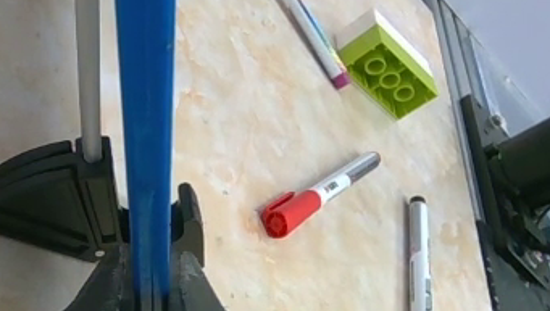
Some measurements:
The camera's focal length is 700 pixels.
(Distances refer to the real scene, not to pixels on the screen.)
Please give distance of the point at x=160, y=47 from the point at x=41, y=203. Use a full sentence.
Going straight from the point at x=160, y=47 to the point at x=41, y=203 covers 11.9 cm.

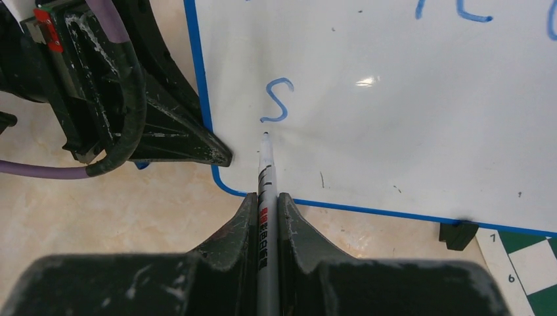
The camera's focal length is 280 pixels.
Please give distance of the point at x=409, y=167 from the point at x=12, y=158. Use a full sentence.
Going straight from the point at x=409, y=167 to the point at x=12, y=158 covers 36.2 cm.

